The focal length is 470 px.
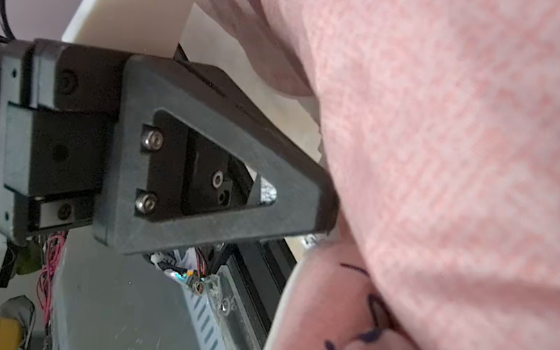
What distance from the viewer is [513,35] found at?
0.06 meters

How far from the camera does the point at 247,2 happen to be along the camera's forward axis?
18.7 cm

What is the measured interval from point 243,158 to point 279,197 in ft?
0.05

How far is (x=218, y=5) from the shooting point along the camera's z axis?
0.21m

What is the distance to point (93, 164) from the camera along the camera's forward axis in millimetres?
165

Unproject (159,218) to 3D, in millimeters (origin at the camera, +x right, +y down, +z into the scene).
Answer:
(-43, 14, 165)

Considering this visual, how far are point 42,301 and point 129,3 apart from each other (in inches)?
34.58

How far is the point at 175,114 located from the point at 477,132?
108mm

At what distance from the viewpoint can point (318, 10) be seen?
0.10m

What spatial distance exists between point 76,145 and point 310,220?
85mm

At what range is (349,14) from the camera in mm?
88

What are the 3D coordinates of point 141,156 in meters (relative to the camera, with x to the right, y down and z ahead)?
(-0.048, -0.006, 0.159)

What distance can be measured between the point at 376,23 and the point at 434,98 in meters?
0.02

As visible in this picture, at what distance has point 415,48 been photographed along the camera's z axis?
2.93 inches

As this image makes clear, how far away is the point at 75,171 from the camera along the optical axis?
16.1 centimetres

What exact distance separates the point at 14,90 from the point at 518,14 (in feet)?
0.48

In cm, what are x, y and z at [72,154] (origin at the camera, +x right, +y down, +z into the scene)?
(-7.3, -0.7, 15.9)

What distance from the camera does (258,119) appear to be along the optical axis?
161 mm
